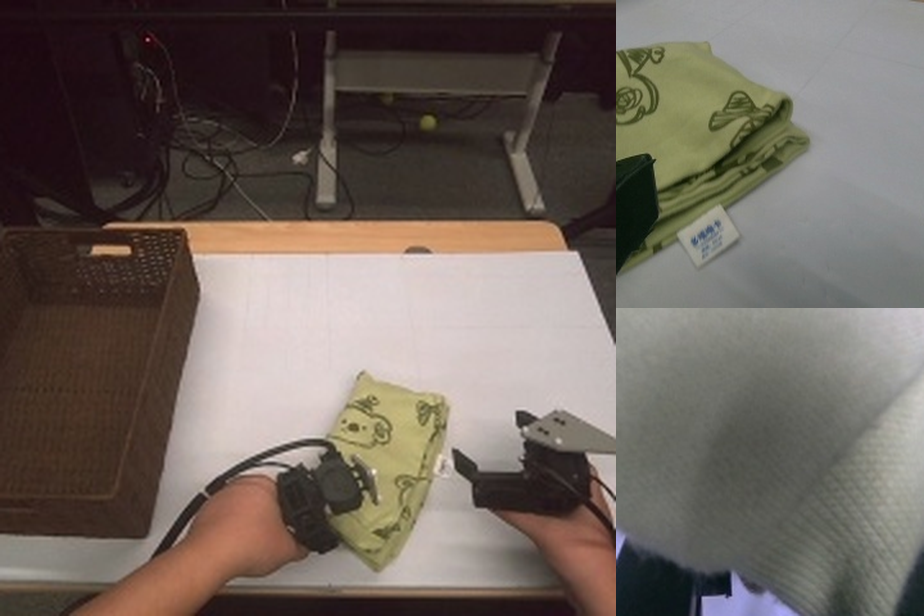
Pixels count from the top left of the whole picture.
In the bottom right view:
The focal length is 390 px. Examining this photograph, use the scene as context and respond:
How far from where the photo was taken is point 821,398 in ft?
0.207

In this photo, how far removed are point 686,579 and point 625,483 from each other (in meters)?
0.020

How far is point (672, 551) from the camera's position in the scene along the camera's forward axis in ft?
0.221

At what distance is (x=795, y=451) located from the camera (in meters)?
0.063

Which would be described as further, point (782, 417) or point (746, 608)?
point (746, 608)

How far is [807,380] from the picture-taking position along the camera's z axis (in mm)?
64

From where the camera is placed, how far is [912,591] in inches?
2.58

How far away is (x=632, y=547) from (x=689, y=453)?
2.4 centimetres

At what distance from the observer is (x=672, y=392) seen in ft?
0.216

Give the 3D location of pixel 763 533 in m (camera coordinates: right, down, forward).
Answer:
(-0.001, 0.012, 0.063)

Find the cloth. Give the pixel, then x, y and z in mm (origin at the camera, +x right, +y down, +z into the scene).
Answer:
[709,404], at (-10, -10, 65)

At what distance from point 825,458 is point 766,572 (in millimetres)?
21

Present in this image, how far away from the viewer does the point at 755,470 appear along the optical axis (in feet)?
0.209

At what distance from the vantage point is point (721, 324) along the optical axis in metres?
0.066

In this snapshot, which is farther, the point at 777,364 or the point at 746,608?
the point at 746,608

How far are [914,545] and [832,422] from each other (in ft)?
0.077

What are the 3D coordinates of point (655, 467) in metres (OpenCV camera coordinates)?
(-0.020, 0.001, 0.066)

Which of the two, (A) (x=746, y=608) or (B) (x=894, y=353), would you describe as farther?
(A) (x=746, y=608)
